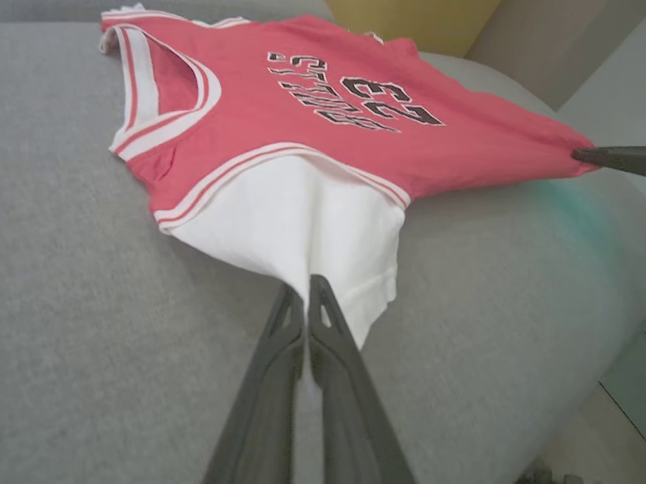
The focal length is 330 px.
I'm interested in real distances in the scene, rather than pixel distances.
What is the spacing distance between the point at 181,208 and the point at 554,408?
0.28 m

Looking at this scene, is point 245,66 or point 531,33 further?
point 531,33

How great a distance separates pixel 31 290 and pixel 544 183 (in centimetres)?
45.7

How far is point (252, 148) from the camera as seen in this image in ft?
0.60

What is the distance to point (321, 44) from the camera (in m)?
0.37

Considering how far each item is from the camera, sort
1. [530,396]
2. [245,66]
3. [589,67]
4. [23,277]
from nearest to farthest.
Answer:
1. [23,277]
2. [530,396]
3. [245,66]
4. [589,67]

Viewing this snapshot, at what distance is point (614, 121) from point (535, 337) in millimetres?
877

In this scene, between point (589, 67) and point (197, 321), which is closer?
point (197, 321)

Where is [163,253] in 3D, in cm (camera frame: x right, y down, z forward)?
(-8.3, 0.6, 16.7)

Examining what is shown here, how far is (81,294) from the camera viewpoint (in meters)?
0.14

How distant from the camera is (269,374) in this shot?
67mm

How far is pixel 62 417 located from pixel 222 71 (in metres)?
0.25

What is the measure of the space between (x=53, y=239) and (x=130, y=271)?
0.04m

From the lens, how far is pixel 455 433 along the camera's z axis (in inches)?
7.36

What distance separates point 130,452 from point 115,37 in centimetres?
29.1

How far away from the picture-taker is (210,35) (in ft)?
1.00

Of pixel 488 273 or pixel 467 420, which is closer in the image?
pixel 467 420

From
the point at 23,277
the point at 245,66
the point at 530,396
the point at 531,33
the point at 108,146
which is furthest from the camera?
the point at 531,33

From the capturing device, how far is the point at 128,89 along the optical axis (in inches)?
8.65

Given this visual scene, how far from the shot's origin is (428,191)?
24.7 cm

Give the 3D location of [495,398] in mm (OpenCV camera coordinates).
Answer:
(111, 101, 210)

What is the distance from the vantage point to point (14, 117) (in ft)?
0.60

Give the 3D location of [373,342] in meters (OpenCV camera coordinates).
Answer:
(0.029, 0.058, 0.189)
